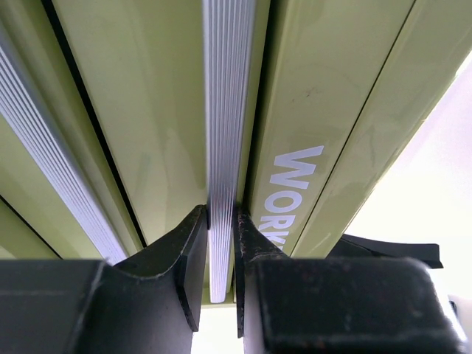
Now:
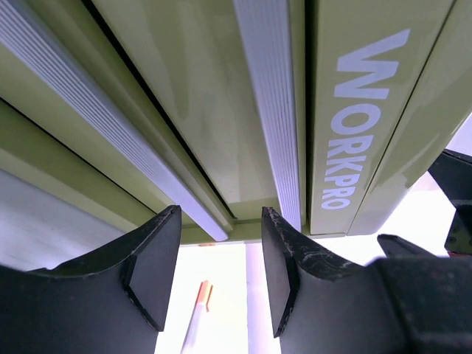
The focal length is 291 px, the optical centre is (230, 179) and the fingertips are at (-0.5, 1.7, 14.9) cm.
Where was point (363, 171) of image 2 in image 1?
[285, 244]
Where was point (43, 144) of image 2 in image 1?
out of view
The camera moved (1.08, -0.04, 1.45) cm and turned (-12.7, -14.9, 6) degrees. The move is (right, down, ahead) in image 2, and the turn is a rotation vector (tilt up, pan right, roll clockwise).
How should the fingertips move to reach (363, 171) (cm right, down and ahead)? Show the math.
Match in image 1: (285, 244)
Lens distortion: small
With the camera's turn undone = (285, 244) rotated by (12.7, 14.9, -6) degrees = (371, 170)
Parallax in x = 371 - 363 = 8 px, too small to triangulate
Estimated depth ≈ 14.0 cm
Right of the camera = (x - centre x) · depth / focal length = (363 - 230) · 14.0 / 291 = 6.4 cm
Down from the camera = (y - centre y) · depth / focal length = (171 - 179) · 14.0 / 291 = -0.4 cm
Offset = (right, down, depth) - fingertips = (6.4, -0.4, 14.0) - (-0.5, 1.7, 14.9) = (6.9, -2.1, -0.9) cm
Would closing now pinch that exact spot? no
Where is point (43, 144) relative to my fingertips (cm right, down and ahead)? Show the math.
Match in image 1: out of view, so can't triangulate
Estimated depth ≈ 14.2 cm
Right of the camera ≈ -9.3 cm
Down from the camera ≈ -1.7 cm
Offset = (right, down, depth) - fingertips = (-9.3, -1.7, 14.2) - (-0.5, 1.7, 14.9) = (-8.8, -3.4, -0.7) cm
Would closing now pinch that exact spot? no
